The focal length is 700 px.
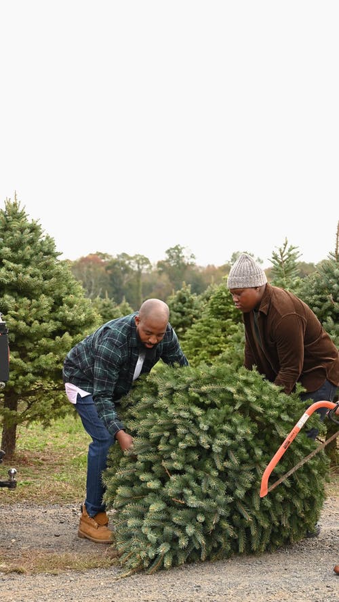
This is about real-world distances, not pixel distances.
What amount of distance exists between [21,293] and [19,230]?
785 mm

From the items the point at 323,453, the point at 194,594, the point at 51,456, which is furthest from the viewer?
the point at 51,456

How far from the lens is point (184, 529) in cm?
448

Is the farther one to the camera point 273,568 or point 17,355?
point 17,355

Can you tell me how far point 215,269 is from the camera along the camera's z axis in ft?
164

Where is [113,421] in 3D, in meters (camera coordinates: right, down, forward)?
(-0.39, 0.84, 4.91)

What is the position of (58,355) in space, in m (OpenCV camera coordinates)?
(-1.29, 0.63, 8.18)

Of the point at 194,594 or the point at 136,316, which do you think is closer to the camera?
the point at 194,594

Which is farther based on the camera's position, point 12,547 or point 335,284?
point 335,284

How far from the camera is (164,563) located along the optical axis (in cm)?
445

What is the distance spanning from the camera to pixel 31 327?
801 centimetres

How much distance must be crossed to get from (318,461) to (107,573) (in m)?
1.58

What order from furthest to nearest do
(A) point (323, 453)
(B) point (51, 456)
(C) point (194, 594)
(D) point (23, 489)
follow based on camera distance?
(B) point (51, 456) → (D) point (23, 489) → (A) point (323, 453) → (C) point (194, 594)

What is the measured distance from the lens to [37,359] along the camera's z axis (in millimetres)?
8055

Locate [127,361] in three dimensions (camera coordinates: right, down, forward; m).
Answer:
(-0.30, 0.44, 5.04)

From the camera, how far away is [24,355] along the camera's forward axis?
8.34 metres

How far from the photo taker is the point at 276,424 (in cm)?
461

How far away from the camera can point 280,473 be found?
4602 millimetres

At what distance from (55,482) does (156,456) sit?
3.57 meters

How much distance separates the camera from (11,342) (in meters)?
8.15

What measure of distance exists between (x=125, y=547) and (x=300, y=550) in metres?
1.23

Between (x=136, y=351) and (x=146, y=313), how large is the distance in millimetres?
426

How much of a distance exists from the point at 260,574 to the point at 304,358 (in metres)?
1.52
